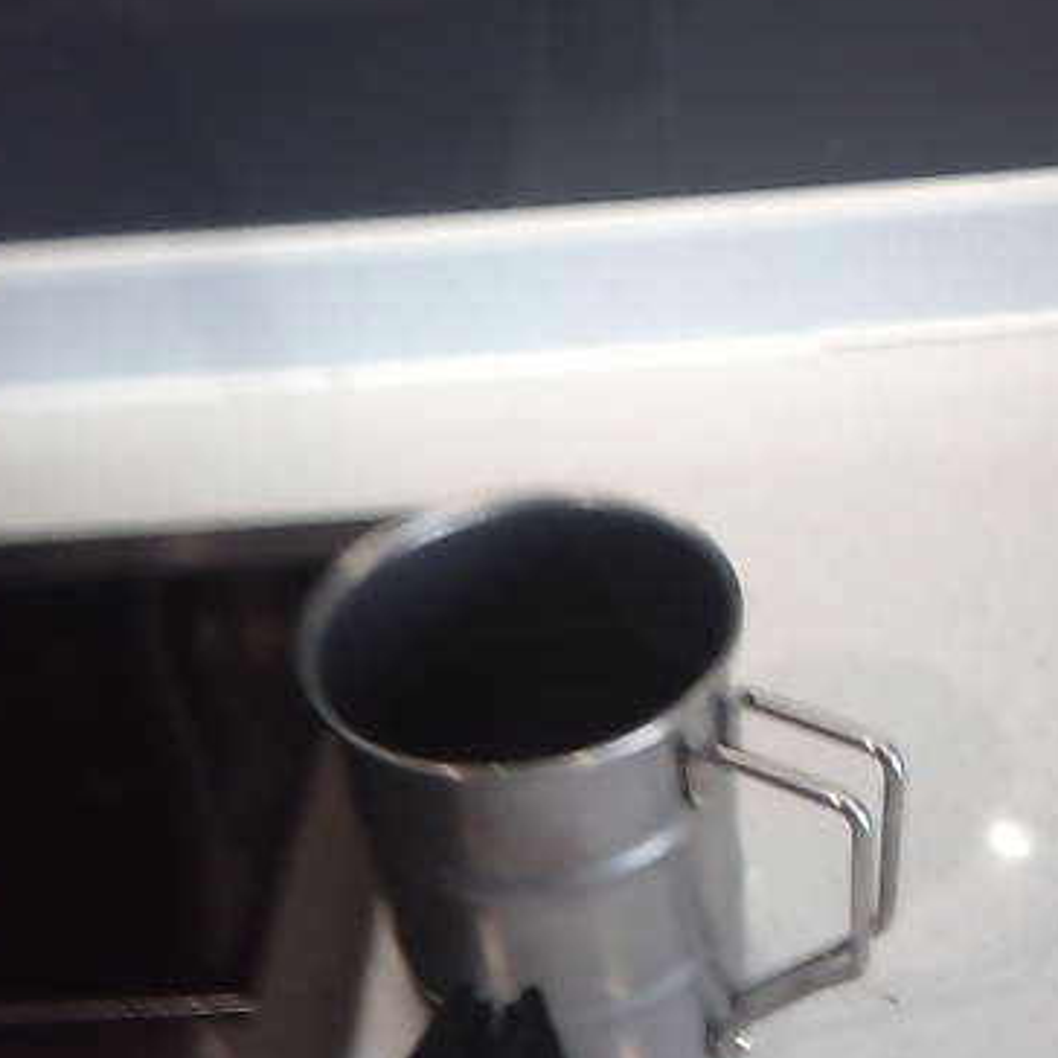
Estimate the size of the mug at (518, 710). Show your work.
Physical size ~ 12.6 cm
Edges: (367, 539), (781, 1007)
Size in pixels = sqrt((781 - 367)**2 + (1007 - 539)**2) = 625 px
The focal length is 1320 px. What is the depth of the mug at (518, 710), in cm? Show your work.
Distance = focal length * physical size / size in pixels = 1320 * 12.6 / 625 = 26.6 cm
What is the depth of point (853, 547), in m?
0.410
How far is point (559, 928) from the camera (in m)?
0.219
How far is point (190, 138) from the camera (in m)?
0.497
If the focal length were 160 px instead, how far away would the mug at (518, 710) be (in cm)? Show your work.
Distance = focal length * physical size / size in pixels = 160 * 12.6 / 625 = 3.2 cm
